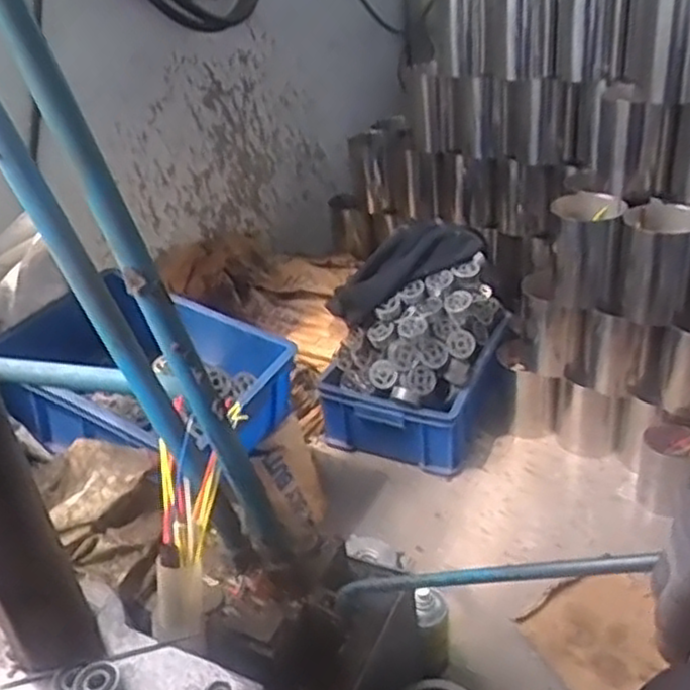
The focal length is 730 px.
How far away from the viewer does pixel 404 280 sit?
1357 mm

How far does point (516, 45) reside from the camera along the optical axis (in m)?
1.492

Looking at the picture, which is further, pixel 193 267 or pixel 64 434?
pixel 193 267

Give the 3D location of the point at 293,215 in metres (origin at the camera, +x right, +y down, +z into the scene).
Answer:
(-0.145, -0.362, 2.051)

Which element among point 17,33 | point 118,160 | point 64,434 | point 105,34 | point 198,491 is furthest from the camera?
point 118,160

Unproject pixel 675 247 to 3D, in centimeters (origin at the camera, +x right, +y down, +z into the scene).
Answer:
(48.6, -14.3, 107.7)

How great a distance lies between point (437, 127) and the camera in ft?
5.090

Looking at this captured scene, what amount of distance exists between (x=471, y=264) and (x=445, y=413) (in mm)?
284

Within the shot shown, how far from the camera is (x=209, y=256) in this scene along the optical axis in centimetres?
168.4

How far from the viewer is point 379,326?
1.343m

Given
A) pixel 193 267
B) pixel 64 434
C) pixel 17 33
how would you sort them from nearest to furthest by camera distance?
1. pixel 17 33
2. pixel 64 434
3. pixel 193 267

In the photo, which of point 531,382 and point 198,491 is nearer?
point 198,491

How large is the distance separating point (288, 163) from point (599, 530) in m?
1.267

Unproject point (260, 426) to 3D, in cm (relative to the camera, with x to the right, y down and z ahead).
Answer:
(-13.5, 13.0, 117.8)

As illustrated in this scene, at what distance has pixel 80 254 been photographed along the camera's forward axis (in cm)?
60.9

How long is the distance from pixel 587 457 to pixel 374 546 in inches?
21.28

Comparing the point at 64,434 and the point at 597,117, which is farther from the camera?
the point at 597,117

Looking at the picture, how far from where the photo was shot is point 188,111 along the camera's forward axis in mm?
1613

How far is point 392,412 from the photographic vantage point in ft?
4.433

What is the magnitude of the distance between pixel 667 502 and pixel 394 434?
485 mm

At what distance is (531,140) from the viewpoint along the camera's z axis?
143.7 cm

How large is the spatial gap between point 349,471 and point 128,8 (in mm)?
935

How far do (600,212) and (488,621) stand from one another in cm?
68.1
